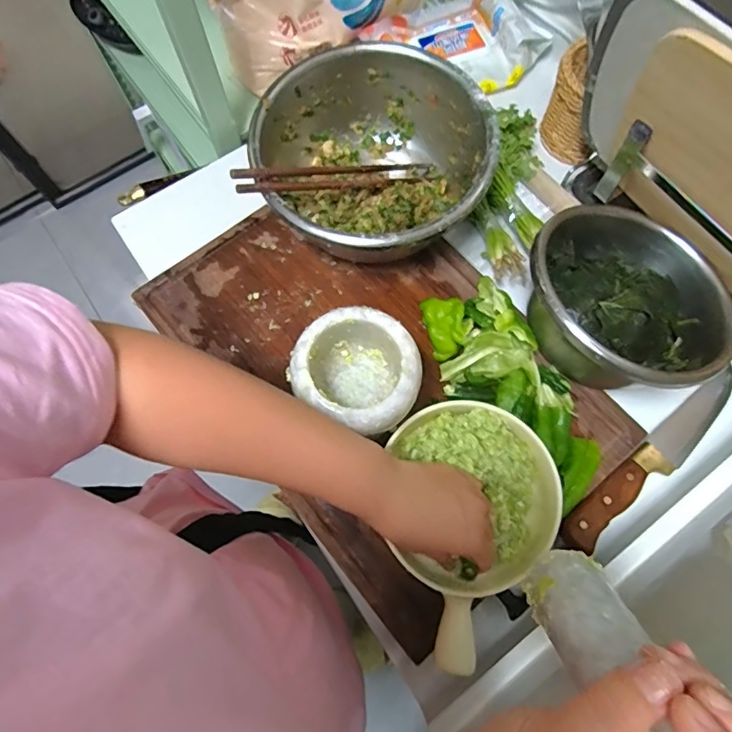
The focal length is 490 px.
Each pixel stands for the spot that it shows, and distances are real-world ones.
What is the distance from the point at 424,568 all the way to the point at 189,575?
0.207 meters

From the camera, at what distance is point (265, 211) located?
564 mm

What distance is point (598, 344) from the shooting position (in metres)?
0.448

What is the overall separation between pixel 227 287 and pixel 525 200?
1.211 feet

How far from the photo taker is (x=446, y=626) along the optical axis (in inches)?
15.18

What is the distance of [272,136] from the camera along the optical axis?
1.683ft

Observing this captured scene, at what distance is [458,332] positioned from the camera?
0.482 m

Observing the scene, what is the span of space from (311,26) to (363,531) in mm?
601

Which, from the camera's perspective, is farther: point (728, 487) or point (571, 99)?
point (571, 99)

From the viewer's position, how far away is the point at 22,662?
0.162m

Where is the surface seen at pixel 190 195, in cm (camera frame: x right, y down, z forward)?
(-22.7, -22.0, 63.6)

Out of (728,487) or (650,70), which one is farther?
(728,487)

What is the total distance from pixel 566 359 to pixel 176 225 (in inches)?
20.18

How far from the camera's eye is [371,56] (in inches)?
20.18

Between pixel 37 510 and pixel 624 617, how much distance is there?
0.253 metres

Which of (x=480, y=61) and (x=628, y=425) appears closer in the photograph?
(x=628, y=425)

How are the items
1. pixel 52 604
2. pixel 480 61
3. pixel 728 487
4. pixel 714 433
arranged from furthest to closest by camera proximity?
pixel 480 61 → pixel 714 433 → pixel 728 487 → pixel 52 604

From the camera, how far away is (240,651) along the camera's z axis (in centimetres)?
25.1

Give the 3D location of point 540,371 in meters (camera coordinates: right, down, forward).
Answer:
(0.171, 0.006, 0.480)

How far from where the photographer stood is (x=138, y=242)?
63.2cm

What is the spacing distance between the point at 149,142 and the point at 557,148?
1.349m

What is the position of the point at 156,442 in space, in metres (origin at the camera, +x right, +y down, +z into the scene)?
(-0.126, 0.046, 0.297)

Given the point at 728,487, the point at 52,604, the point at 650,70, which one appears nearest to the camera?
the point at 52,604
